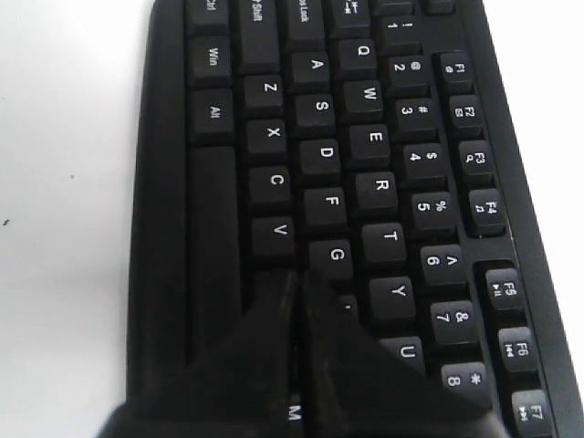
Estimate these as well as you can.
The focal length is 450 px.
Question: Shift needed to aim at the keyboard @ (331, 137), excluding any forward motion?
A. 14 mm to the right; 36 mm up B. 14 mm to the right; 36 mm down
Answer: A.

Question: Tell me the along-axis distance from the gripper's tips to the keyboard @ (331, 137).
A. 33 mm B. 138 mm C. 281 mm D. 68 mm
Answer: D.

